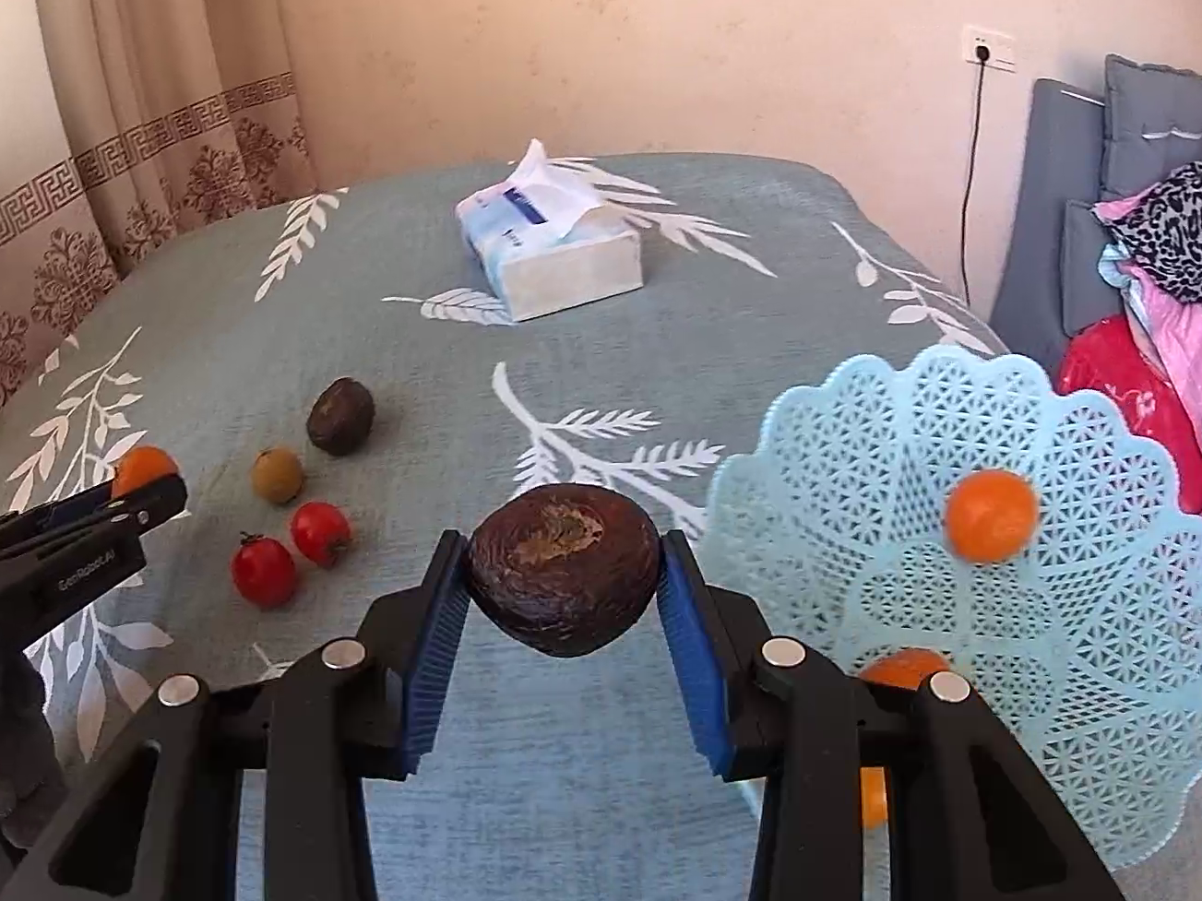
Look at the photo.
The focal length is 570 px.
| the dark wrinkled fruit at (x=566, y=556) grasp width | 4 cm. |
